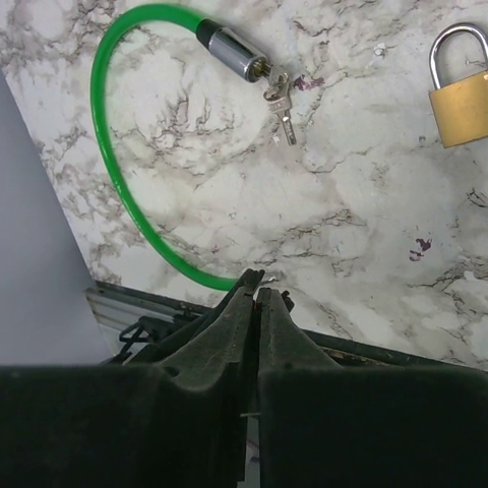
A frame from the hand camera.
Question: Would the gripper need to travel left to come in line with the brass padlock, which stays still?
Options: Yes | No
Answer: No

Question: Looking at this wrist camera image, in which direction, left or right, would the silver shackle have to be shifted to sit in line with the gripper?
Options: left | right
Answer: left

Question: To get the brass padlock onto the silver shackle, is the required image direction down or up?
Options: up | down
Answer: up

